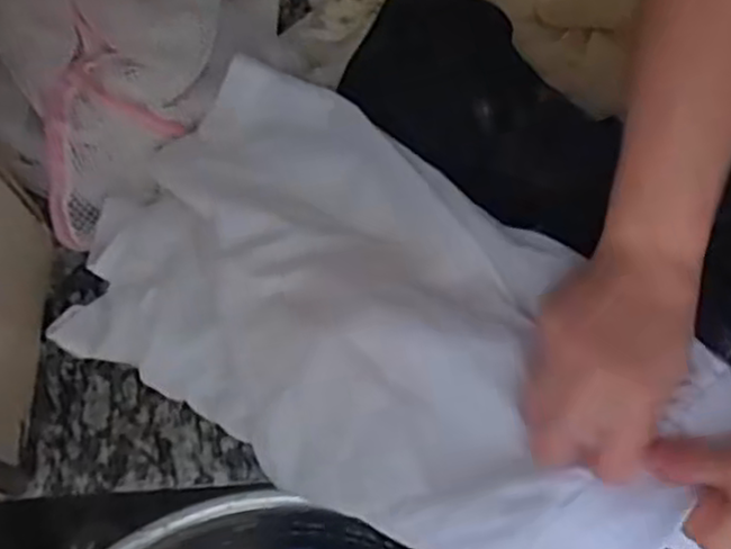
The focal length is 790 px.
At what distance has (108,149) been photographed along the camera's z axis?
0.518 metres

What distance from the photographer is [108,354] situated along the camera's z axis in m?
0.478

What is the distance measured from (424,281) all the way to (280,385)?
0.109 meters

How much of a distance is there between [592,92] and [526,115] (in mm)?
78

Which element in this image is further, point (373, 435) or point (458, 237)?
point (458, 237)

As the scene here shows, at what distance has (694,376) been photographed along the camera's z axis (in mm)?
422

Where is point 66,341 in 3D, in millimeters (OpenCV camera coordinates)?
(-174, 39, 486)

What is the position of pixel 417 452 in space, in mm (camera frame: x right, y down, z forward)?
(29, 97, 428)

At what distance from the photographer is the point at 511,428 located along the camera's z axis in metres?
0.436

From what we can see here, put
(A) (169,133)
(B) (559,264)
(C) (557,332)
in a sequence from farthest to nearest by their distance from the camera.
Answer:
(A) (169,133)
(B) (559,264)
(C) (557,332)

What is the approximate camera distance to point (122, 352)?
1.558ft

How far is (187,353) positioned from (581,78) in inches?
12.89

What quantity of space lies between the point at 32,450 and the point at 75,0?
27.8 centimetres

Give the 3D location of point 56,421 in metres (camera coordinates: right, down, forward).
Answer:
(-0.180, 0.086, 0.487)

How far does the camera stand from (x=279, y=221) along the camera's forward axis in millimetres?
482

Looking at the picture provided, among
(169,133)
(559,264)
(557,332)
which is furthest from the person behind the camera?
(169,133)

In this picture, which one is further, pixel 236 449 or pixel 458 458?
pixel 236 449

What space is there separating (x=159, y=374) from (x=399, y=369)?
142mm

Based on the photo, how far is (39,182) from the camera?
0.508m

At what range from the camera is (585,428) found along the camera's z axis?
1.361 ft

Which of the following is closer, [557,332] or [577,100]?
[557,332]

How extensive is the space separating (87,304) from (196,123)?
0.134m

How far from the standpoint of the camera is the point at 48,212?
51.2 centimetres
